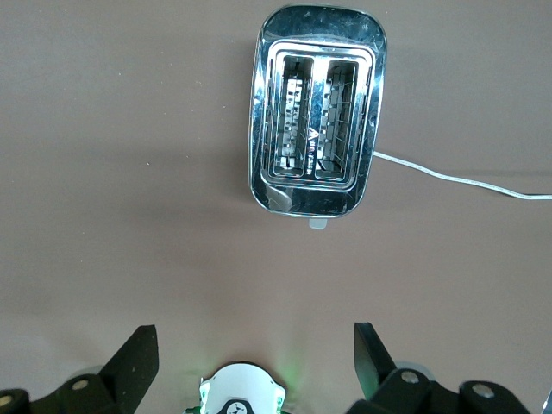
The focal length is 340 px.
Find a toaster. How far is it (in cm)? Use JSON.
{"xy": [316, 112], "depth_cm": 39.5}
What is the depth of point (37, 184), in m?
0.61
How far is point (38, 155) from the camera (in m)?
0.60
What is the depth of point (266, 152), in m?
0.41
